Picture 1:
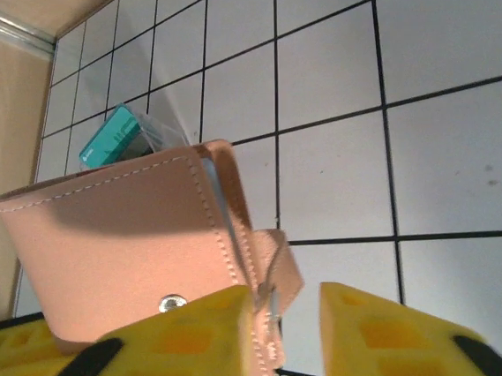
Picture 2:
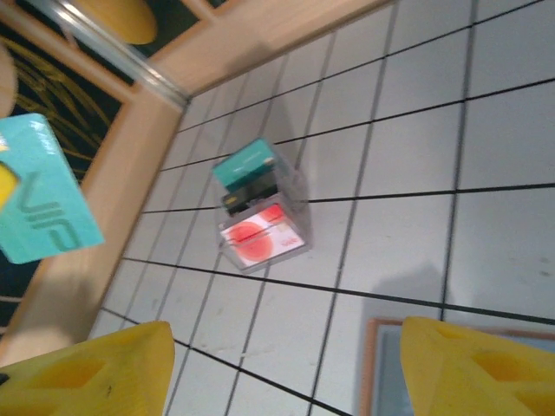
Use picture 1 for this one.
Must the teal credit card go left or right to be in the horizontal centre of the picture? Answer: right
